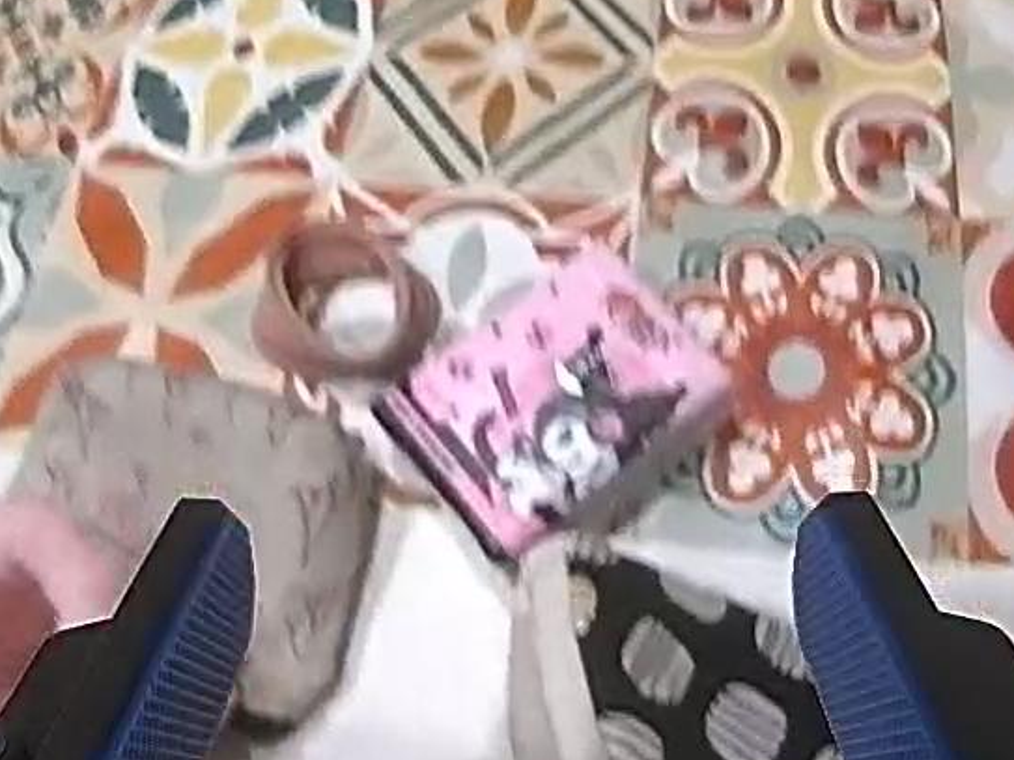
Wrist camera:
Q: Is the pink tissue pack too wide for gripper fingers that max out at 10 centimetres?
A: no
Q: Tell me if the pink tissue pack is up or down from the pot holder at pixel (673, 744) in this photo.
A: up
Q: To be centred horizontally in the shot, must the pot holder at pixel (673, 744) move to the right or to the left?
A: left
